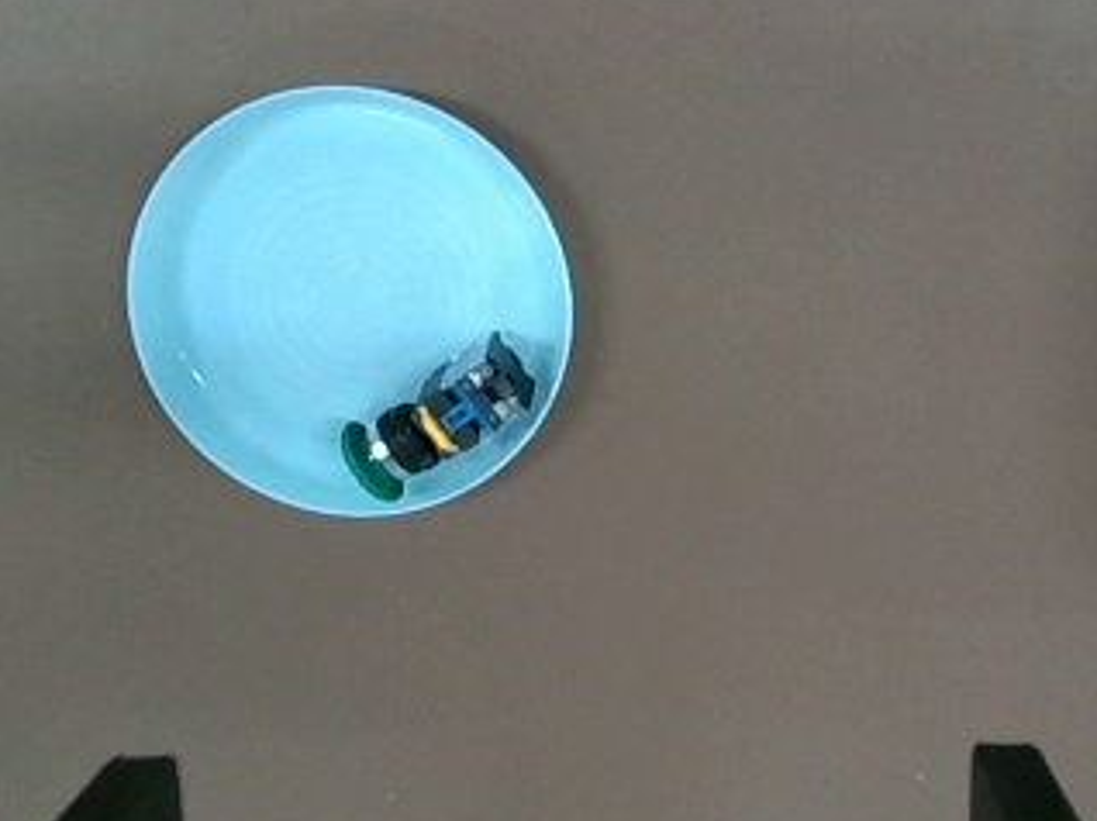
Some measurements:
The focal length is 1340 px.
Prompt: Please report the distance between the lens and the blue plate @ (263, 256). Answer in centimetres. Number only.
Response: 56.3

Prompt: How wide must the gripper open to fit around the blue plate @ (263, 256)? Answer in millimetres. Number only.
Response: 186

